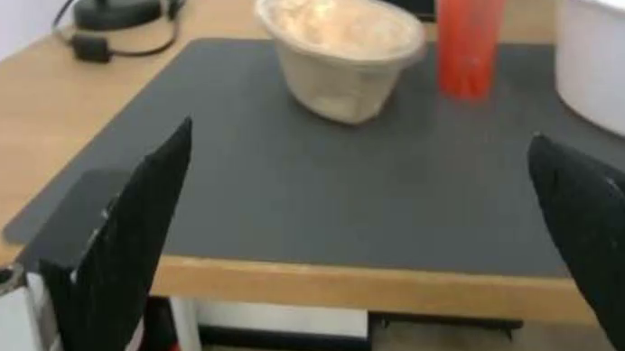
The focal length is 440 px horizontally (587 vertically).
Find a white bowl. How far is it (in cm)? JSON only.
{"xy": [344, 81], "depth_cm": 38.7}
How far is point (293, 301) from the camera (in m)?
0.29
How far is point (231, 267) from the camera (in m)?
0.29
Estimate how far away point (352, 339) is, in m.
1.24
